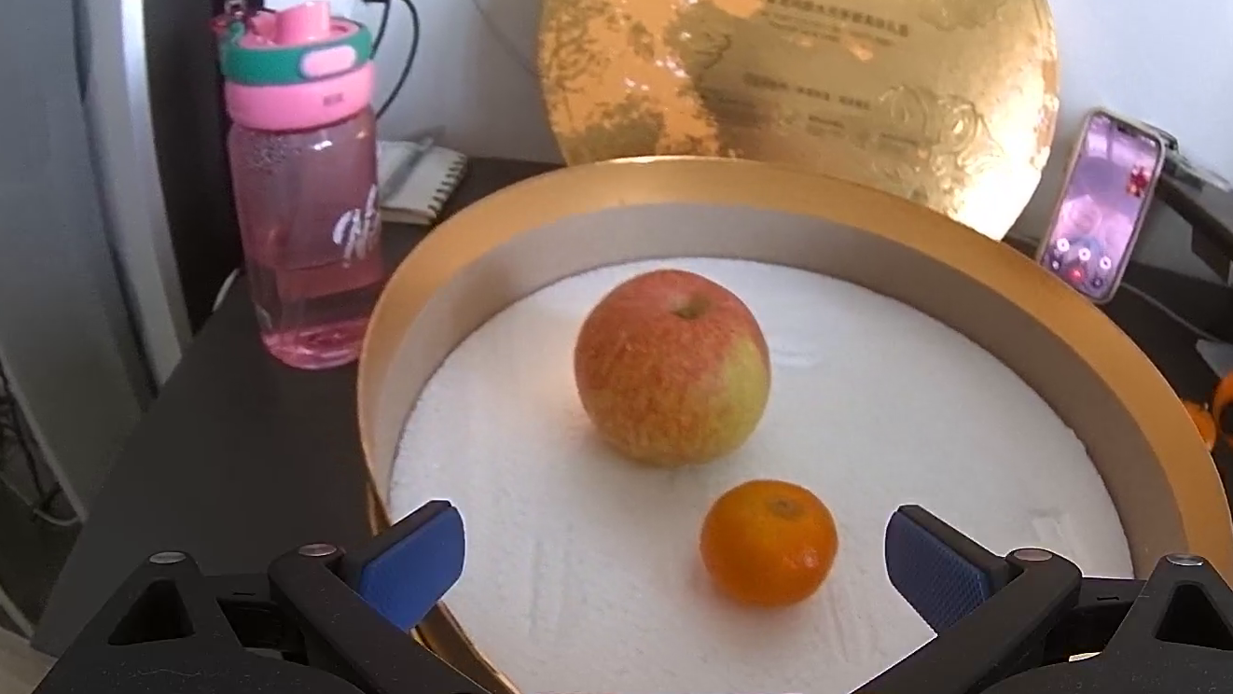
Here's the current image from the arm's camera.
relative to the red-yellow apple, is the pink bottle left or right in the picture? left
With an aperture of 1 inch, is the gripper wide enough for the red-yellow apple? no
To head to the red-yellow apple, should the pink bottle move down or up in the image? down
